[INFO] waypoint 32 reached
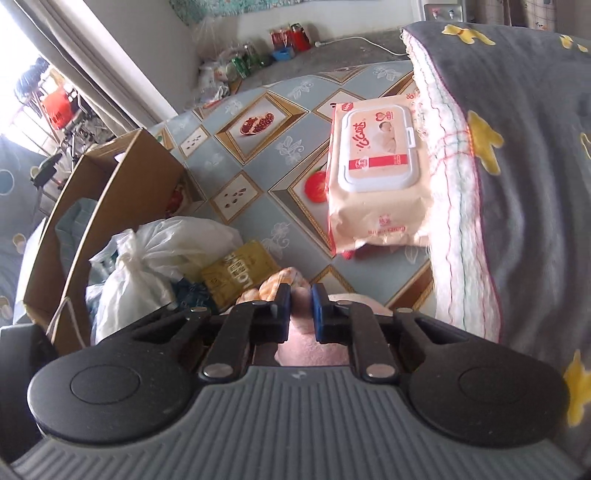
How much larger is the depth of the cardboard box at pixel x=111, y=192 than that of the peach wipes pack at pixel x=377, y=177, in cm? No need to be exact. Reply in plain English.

Just about 9 cm.

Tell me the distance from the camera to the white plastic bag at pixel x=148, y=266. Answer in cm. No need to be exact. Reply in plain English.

Somewhere near 27 cm.

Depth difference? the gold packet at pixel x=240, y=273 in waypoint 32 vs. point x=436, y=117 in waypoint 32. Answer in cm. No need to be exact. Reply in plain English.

Just about 5 cm.

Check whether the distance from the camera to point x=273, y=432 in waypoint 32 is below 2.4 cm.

no

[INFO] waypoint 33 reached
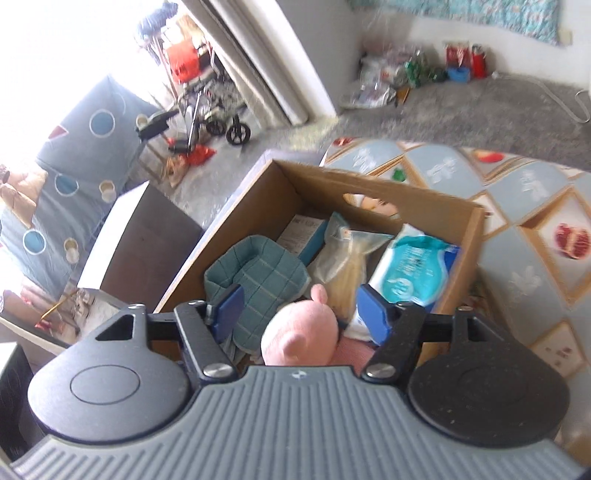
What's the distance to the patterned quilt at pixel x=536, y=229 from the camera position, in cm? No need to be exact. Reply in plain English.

It's roughly 27 cm from the lens.

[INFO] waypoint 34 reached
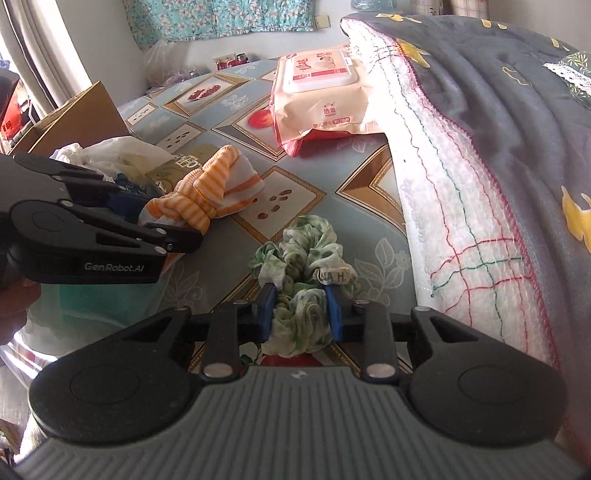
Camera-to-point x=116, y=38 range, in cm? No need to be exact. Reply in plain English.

Around 119 cm.

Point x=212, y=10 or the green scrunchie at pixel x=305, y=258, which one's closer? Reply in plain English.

The green scrunchie at pixel x=305, y=258 is nearer.

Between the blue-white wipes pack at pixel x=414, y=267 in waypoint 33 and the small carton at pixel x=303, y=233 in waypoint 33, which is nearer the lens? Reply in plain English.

The closer one is the blue-white wipes pack.

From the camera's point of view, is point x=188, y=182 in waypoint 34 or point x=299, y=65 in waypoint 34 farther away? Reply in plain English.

Point x=299, y=65 in waypoint 34 is farther.

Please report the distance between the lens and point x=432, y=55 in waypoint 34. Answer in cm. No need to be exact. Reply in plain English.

The depth is 25 cm.

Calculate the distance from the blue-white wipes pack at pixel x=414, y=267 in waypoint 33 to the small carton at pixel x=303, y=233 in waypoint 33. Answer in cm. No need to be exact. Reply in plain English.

Roughly 17 cm in a straight line.

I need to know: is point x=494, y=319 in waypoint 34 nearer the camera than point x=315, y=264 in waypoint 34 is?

yes

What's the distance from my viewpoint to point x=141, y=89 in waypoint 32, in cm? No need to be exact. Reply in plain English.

Roughly 135 cm from the viewpoint.

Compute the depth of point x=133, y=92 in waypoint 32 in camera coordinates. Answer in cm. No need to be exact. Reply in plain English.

Close to 137 cm.

